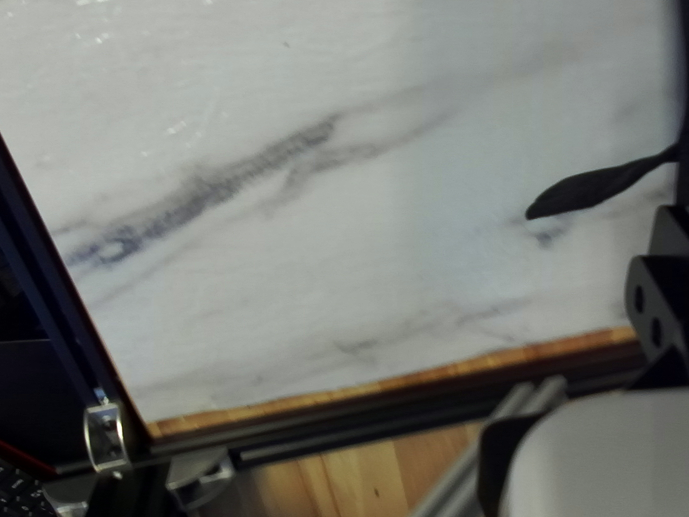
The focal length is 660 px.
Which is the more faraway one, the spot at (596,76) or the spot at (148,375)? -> the spot at (148,375)
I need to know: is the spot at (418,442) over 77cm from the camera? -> no
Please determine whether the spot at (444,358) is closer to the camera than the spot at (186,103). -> no
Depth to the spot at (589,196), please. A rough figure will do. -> 31cm
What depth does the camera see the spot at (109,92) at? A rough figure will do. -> 28cm
